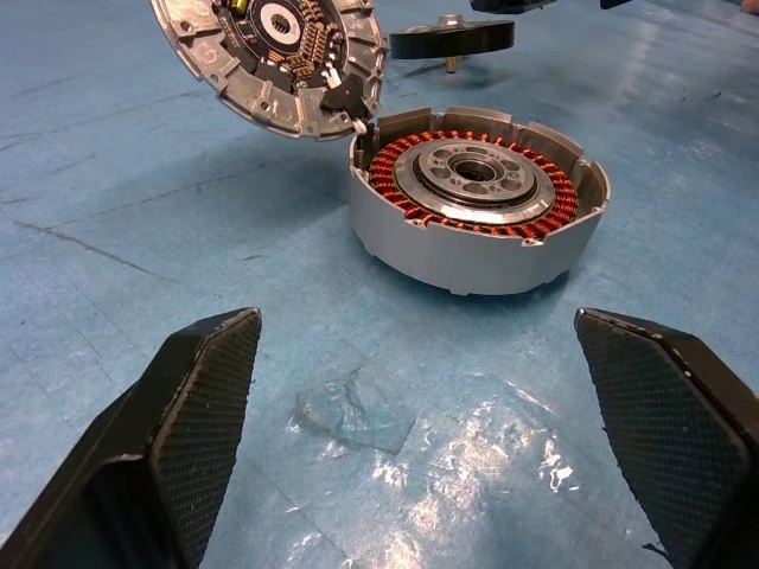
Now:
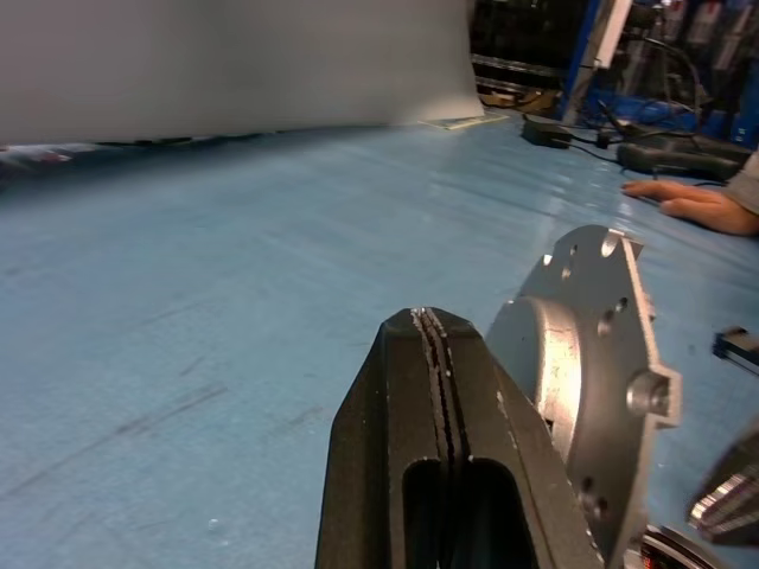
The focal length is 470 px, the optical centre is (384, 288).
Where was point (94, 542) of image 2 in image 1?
[173, 141]
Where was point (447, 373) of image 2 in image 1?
on the gripper
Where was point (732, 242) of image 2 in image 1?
out of view
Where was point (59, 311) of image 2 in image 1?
[151, 47]
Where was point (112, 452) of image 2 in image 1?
[184, 110]
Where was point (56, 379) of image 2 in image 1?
[149, 78]
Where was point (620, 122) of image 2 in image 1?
out of view
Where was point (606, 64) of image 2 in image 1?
out of view
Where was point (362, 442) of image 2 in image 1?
on the gripper
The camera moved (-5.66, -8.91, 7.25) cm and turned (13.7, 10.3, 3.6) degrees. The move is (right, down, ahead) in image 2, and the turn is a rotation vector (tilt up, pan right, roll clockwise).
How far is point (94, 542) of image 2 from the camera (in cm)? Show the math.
Match in image 1: (173, 141)
Lens distortion: small
Corrected for the turn = (173, 141) rotated by (-13.7, -10.3, -3.6) degrees = (67, 266)
Parallax in y = 266 - 542 = -276 px
Pixels from centre = 266 - 288 = -22 px
Depth = (focal length * move down - pixels from centre * move ahead) / parallax = (470 * (-8.91) - (-22) * 7.25) / (-276) = (-4187.7 - (-159.5)) / (-276) = -4028.2 / (-276) = 14.6 cm
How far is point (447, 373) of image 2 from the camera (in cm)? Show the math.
Match in image 1: it moves with the camera, so can't triangulate
Depth ~ 7.4 cm
